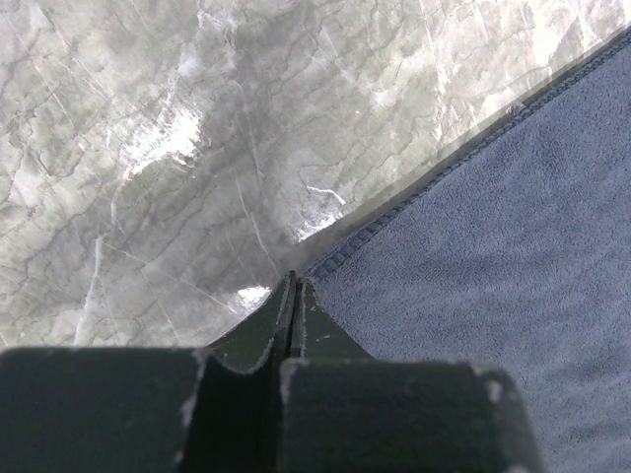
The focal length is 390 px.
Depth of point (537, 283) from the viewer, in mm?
190
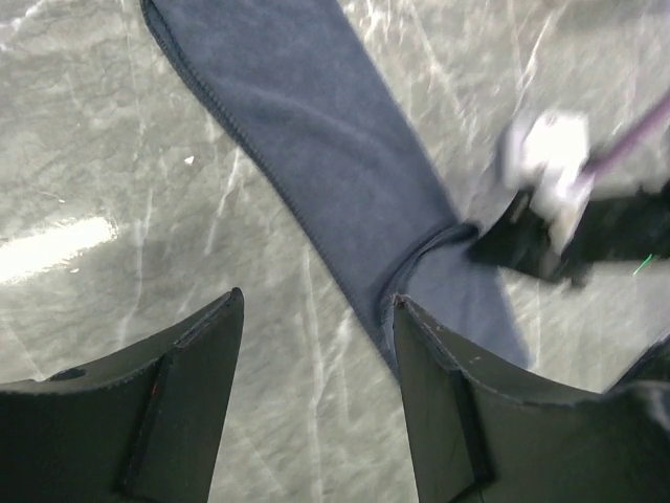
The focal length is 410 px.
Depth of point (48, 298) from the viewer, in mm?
247
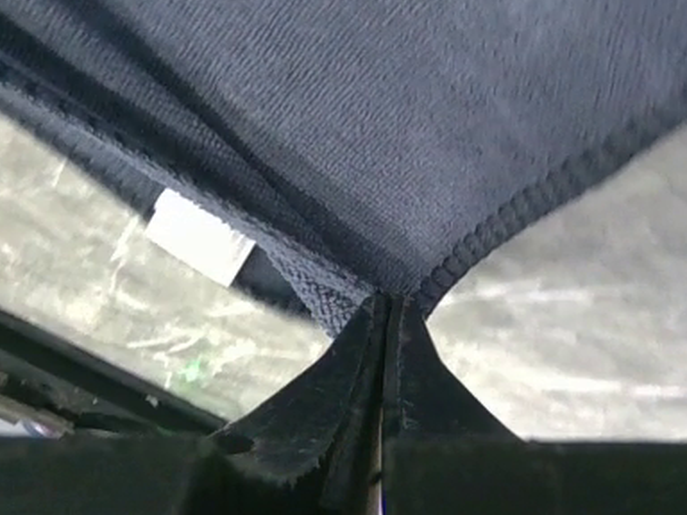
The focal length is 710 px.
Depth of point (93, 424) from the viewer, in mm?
310
